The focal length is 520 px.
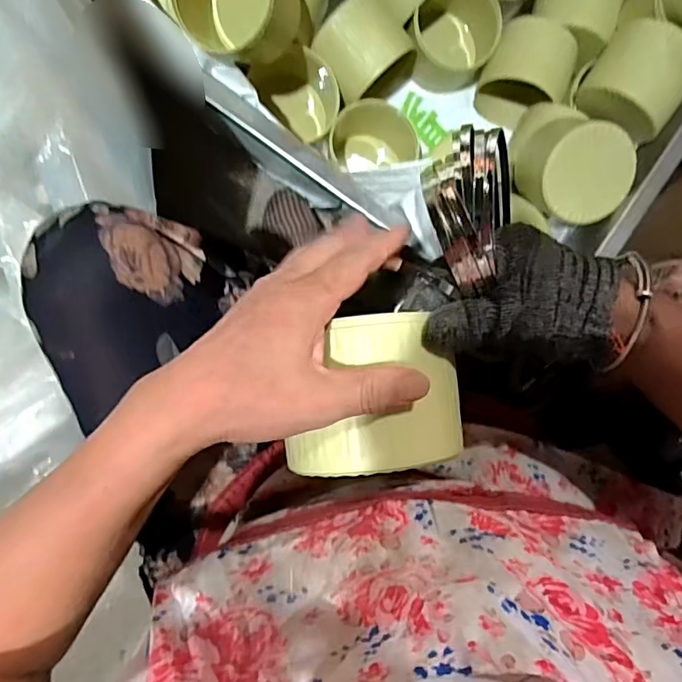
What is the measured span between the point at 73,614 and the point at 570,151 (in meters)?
0.579

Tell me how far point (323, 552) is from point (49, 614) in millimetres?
141

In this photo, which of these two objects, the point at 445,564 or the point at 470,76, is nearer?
the point at 445,564

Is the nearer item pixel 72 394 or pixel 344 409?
pixel 344 409

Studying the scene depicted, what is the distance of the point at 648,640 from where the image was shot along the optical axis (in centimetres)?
18.5

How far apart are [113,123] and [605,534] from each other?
0.460 metres

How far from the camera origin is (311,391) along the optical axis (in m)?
0.237

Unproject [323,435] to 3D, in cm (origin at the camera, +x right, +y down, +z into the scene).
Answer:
(-0.9, 4.9, 26.9)

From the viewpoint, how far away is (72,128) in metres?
0.428

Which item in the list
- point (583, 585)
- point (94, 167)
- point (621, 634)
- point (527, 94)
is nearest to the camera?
point (621, 634)

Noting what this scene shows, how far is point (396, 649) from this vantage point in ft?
0.553

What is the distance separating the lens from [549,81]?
617mm

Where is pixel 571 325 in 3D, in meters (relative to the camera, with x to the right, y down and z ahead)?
(0.117, -0.008, 0.259)

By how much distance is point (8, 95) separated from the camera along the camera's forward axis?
406mm

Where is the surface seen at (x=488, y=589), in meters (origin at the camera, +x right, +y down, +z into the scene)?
(0.053, 0.089, 0.182)

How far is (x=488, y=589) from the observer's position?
0.182 metres

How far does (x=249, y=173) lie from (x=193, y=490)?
19.68 inches

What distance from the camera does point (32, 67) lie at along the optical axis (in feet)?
1.292

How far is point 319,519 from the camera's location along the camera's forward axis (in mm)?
265

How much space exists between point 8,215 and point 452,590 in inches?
16.48

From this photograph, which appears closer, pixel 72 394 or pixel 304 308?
pixel 304 308

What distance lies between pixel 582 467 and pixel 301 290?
264 millimetres

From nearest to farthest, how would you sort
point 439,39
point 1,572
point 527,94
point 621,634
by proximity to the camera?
point 621,634 < point 1,572 < point 527,94 < point 439,39
